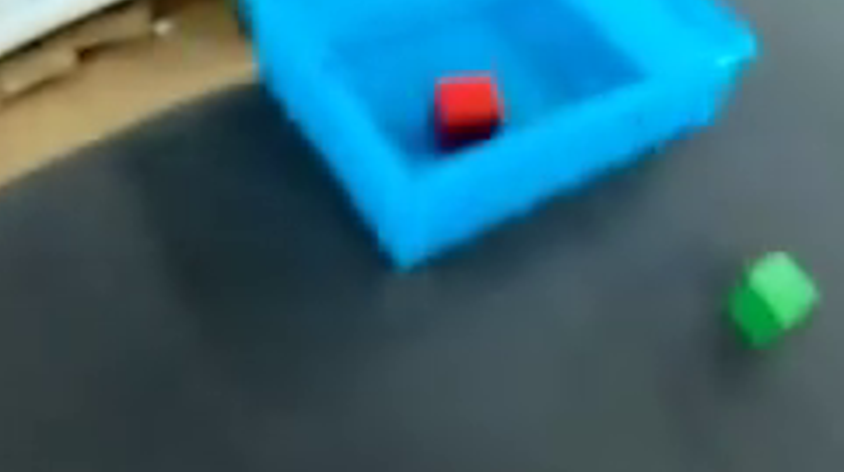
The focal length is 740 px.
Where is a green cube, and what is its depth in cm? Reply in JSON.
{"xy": [775, 298], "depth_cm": 34.9}
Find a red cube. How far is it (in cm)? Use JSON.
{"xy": [471, 113], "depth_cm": 36.2}
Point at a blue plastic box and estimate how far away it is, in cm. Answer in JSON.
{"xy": [611, 47], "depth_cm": 45.0}
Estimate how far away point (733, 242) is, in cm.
39.7
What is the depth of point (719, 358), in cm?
36.0
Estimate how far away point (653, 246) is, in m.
0.384
